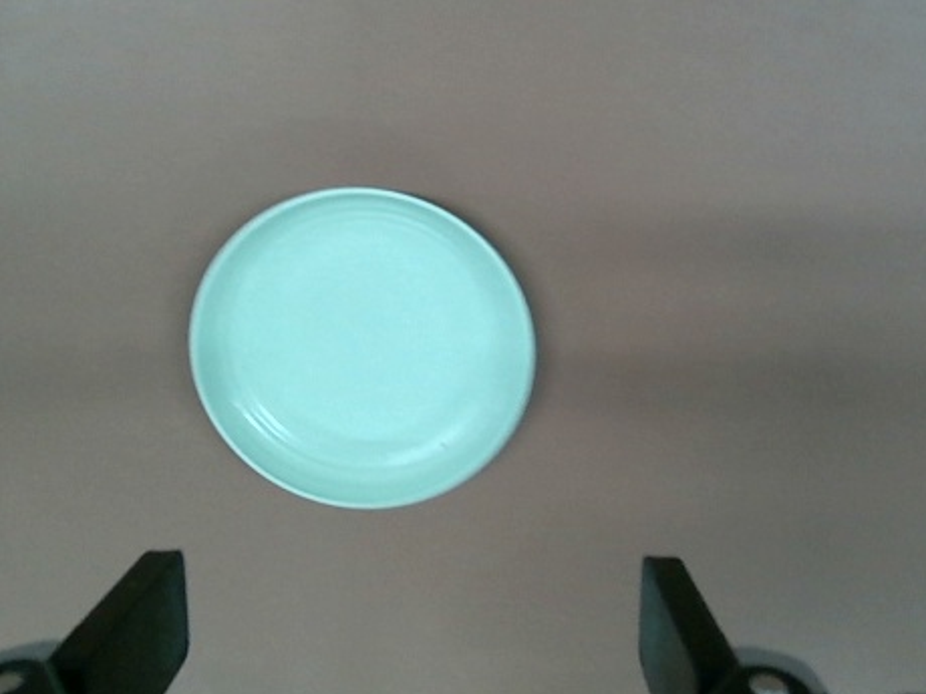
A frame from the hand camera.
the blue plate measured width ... 20cm.
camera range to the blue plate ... 47cm.
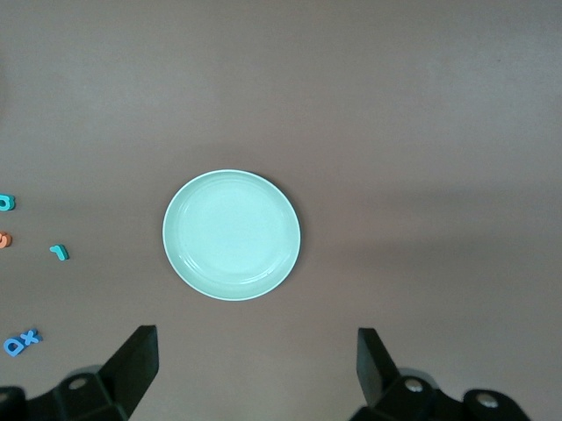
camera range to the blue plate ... 51cm.
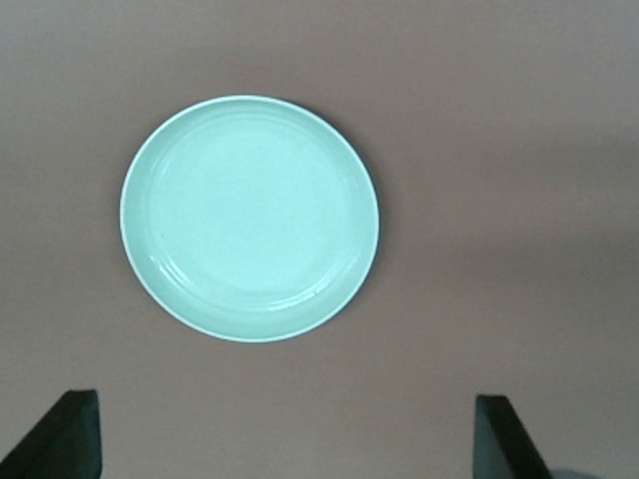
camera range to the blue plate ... 51cm.
